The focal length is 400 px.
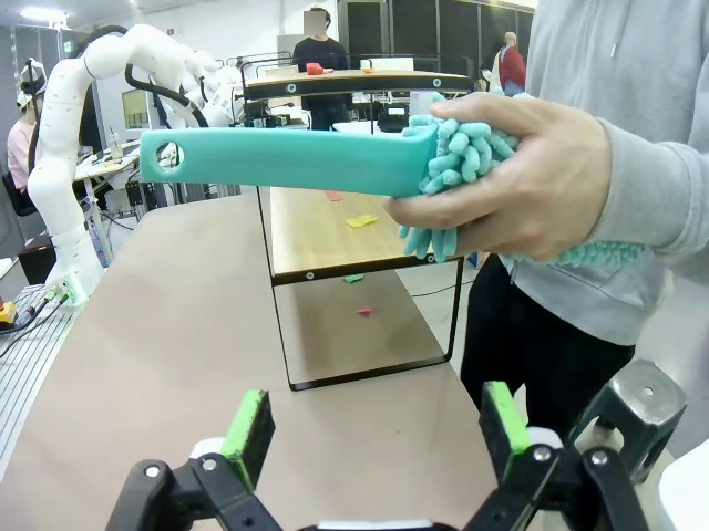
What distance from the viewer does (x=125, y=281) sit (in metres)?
0.72

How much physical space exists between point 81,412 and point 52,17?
5.19 m

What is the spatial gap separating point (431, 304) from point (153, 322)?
169.9cm

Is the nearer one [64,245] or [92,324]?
[92,324]

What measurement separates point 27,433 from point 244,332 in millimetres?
363

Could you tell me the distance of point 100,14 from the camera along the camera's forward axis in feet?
11.33

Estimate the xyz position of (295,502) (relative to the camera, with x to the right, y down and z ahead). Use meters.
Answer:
(-0.055, 0.217, 0.335)

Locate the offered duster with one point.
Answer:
(288, 160)

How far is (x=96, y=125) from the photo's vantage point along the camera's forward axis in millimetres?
4361

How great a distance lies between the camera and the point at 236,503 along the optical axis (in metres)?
0.08

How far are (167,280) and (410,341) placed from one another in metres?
0.48

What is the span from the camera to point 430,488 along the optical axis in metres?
0.34

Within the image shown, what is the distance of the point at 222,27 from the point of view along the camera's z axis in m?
3.86

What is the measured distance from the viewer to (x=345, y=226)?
1.590 feet

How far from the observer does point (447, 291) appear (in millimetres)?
2233

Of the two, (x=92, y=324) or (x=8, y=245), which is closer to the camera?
(x=92, y=324)

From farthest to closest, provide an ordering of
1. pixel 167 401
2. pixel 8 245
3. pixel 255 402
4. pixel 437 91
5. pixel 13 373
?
pixel 8 245, pixel 13 373, pixel 167 401, pixel 437 91, pixel 255 402

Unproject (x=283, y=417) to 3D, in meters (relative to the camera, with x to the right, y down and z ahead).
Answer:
(-0.079, 0.162, 0.431)
